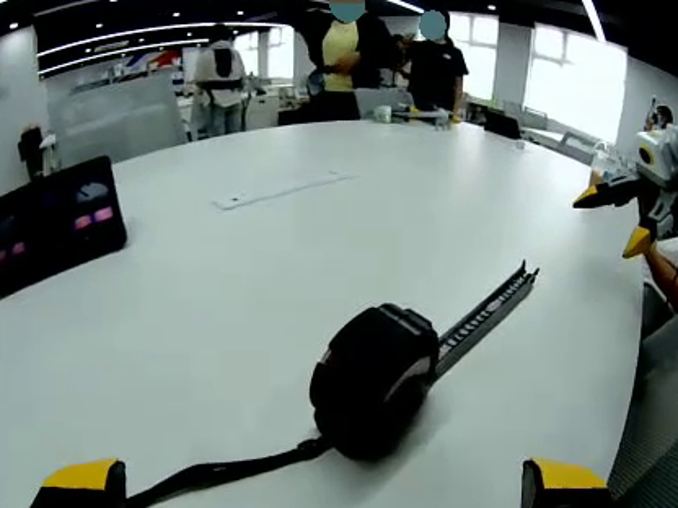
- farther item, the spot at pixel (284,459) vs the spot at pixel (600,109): The spot at pixel (600,109).
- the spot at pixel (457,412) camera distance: 8.9 in.
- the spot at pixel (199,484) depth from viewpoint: 6.5 in.
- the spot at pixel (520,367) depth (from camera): 10.6 in.
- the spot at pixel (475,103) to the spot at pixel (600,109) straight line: 79.0 in.
